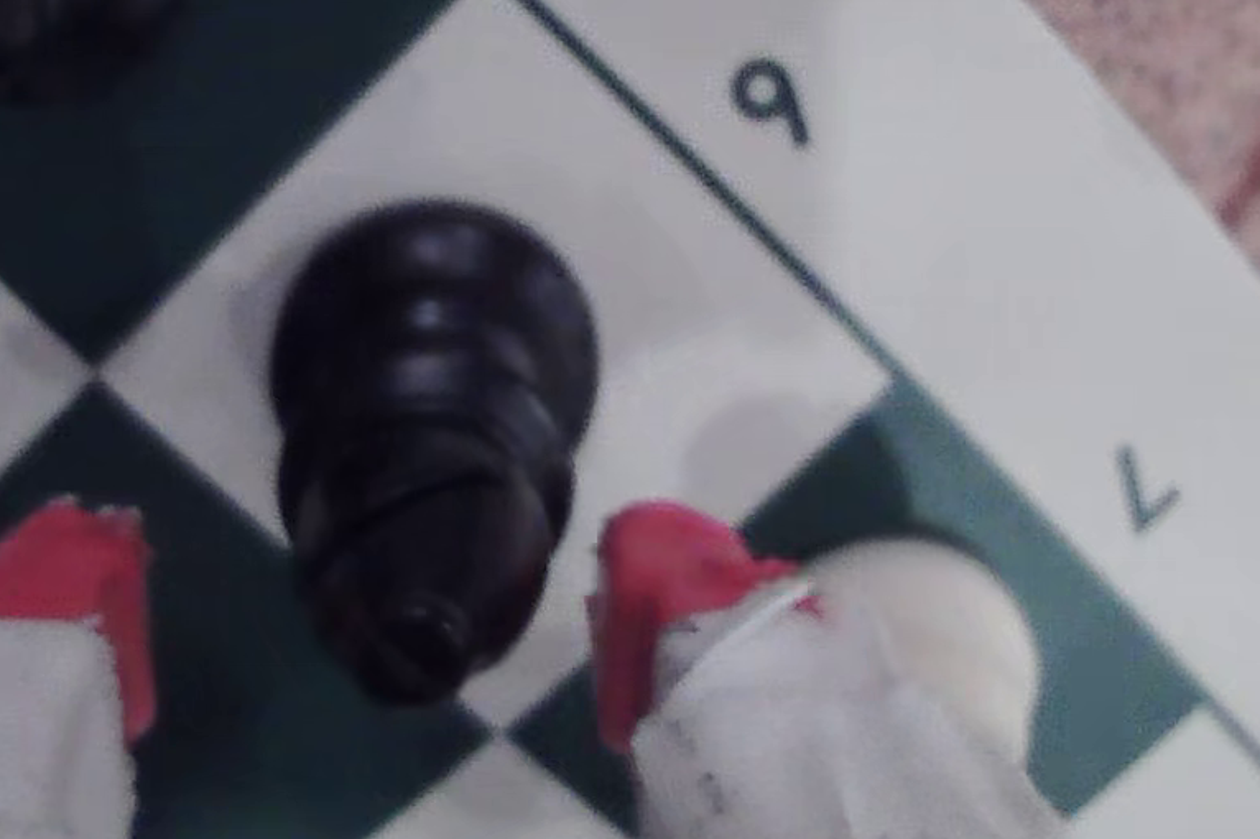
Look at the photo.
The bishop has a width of 1.7 centimetres.
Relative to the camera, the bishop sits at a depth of 10.6 centimetres.
